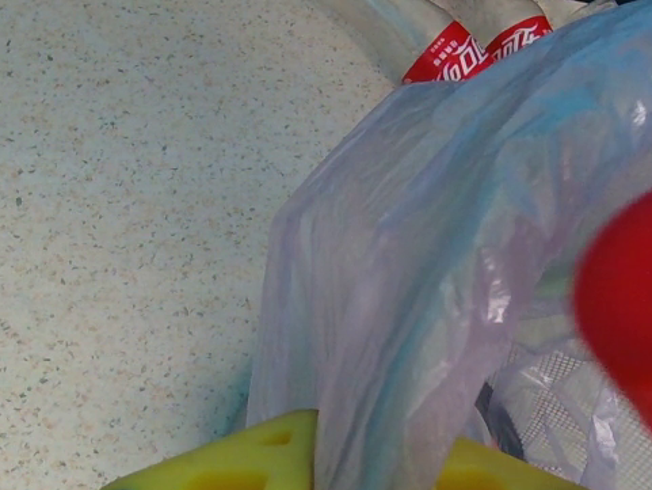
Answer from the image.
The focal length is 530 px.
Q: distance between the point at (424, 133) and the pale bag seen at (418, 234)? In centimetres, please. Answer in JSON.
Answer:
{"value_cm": 3.6}
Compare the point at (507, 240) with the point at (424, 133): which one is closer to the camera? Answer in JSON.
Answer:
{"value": "point at (507, 240)"}
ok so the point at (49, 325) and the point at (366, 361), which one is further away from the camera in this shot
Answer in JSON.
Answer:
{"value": "point at (49, 325)"}
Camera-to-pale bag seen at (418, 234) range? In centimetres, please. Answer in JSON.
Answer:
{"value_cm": 7.6}
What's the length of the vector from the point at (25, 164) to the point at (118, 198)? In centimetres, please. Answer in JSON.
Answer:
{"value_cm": 5.9}
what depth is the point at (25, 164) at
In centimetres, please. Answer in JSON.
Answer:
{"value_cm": 33.2}
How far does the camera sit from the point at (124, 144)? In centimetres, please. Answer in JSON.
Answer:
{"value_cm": 35.6}
